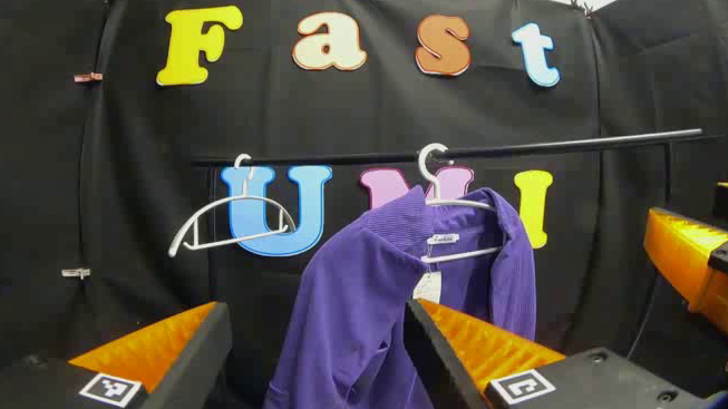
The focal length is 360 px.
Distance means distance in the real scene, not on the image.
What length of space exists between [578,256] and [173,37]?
1776 millimetres

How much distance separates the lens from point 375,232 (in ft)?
1.639

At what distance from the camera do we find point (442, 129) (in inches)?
43.89

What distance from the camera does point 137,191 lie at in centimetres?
97.0

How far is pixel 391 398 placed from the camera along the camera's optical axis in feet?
1.817

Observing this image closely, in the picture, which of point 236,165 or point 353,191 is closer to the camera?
point 236,165

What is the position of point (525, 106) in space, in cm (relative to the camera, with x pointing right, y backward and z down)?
(59.4, -114.8, -36.8)

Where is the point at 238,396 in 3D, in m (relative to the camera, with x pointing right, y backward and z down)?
(-0.427, -1.114, 0.855)

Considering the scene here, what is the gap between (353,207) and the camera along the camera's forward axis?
106.1 centimetres

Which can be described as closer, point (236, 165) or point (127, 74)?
point (236, 165)

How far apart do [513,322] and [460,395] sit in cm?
56.0

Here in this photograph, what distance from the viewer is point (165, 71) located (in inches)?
37.07

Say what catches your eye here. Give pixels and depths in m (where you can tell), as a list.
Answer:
- shirt (371,336): 0.515 m
- rail (449,153): 0.533 m
- spare hanger (232,224)

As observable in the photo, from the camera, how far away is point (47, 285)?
2.369 ft

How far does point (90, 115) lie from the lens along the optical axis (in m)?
0.885

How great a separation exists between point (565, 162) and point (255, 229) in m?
1.119

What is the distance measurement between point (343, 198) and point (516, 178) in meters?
0.602

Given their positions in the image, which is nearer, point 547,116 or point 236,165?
point 236,165
